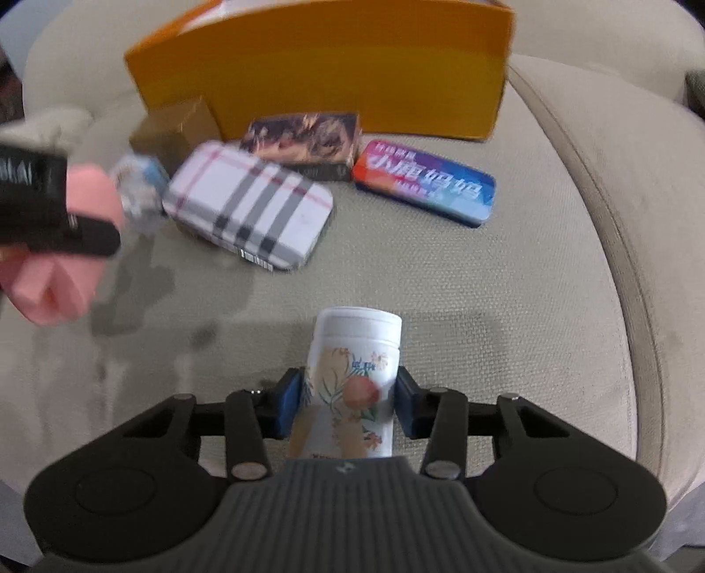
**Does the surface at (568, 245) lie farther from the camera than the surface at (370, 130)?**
No.

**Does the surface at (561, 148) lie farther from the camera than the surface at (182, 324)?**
Yes.

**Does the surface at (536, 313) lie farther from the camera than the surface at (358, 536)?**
Yes.

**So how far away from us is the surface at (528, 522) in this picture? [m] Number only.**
0.039

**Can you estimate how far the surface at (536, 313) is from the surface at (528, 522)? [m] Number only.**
0.160

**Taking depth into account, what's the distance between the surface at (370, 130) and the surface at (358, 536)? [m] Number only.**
0.261

